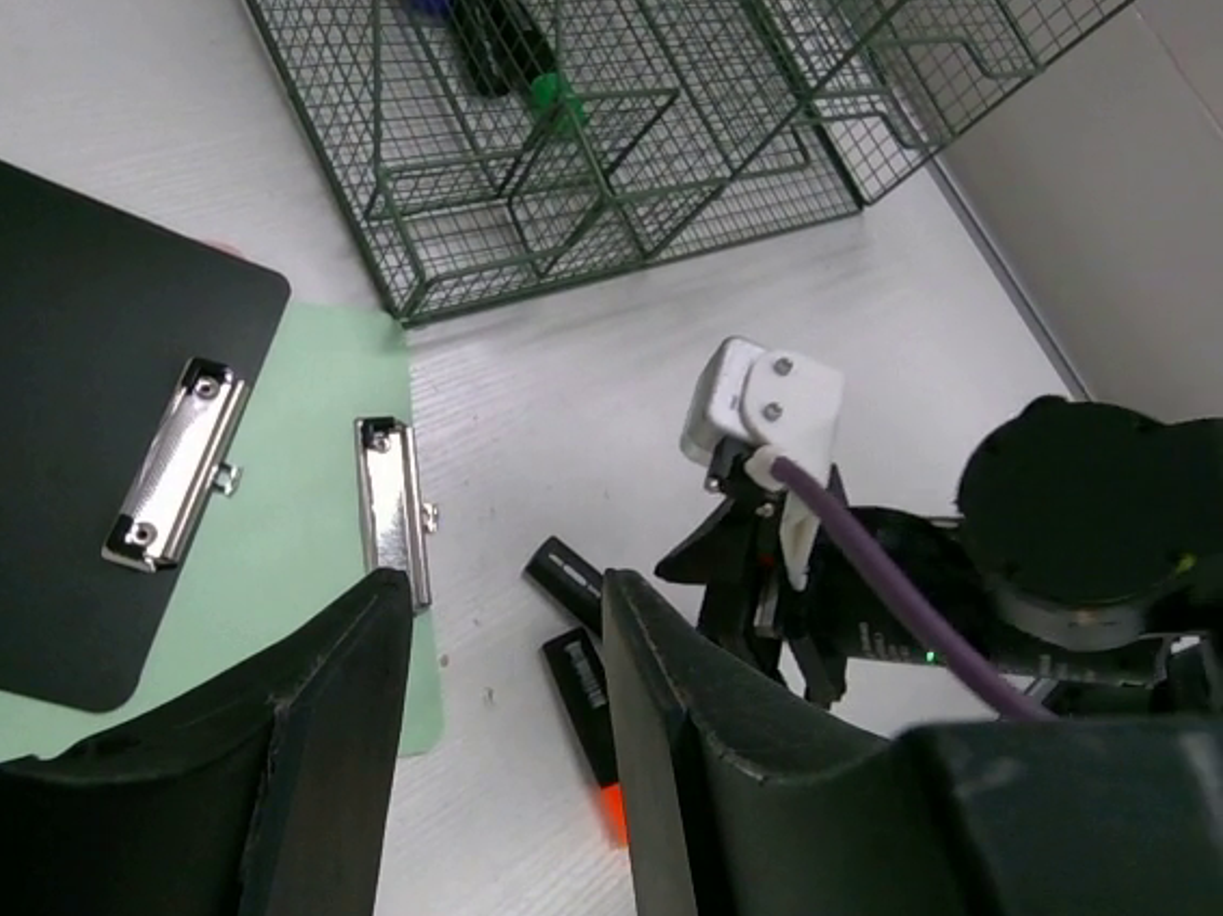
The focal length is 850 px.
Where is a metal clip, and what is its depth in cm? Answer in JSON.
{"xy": [182, 467], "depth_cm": 36.4}
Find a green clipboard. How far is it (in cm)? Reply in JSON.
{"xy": [279, 545], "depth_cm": 37.7}
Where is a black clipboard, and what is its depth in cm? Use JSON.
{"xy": [24, 322], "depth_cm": 36.2}
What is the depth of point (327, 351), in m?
0.42
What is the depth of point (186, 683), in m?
0.34
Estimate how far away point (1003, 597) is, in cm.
23.9
